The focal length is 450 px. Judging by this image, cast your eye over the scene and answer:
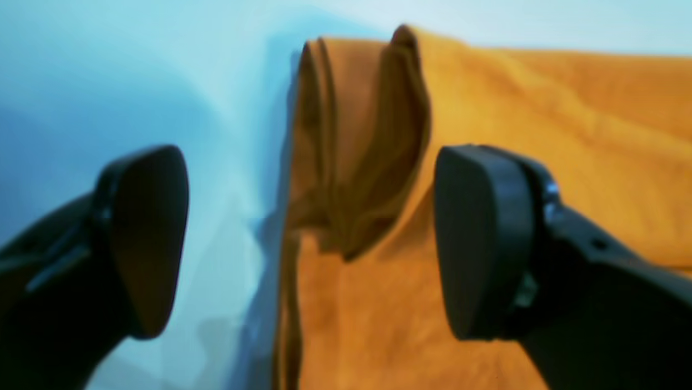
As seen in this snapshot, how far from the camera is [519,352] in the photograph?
190 mm

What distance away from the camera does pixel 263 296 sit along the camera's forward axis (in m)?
0.17

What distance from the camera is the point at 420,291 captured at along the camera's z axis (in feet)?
0.59

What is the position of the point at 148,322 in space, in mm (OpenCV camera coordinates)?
(-40, 26, 88)

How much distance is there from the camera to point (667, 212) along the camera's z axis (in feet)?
0.66

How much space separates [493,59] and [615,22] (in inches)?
2.27

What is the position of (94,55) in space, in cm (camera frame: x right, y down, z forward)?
(-8.8, -4.8, 15.3)

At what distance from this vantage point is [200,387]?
172mm

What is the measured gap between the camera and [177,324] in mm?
168

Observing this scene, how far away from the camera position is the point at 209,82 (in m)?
0.16

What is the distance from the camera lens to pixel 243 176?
0.17m

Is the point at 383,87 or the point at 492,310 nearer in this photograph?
the point at 492,310

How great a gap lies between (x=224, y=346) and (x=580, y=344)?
5.26 inches

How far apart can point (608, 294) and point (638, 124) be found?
15.5 cm

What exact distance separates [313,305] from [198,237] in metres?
0.05

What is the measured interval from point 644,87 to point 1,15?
0.24 m

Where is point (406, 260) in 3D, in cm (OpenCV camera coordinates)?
(2.3, 2.6, 17.7)

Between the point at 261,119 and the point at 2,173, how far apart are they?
9.3 centimetres

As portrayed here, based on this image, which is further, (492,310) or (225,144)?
(225,144)

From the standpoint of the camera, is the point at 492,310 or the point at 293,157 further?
the point at 293,157

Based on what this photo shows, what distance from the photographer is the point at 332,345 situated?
6.91 inches
